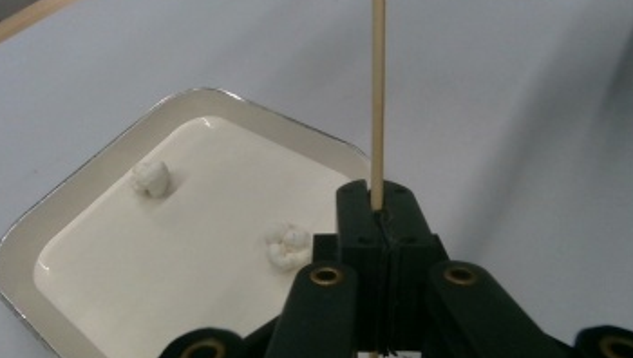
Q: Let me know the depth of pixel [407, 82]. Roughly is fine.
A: about 25 centimeters
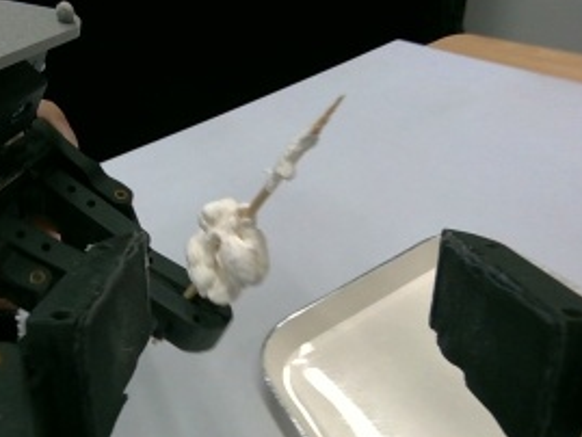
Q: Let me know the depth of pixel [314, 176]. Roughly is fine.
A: about 40 centimeters
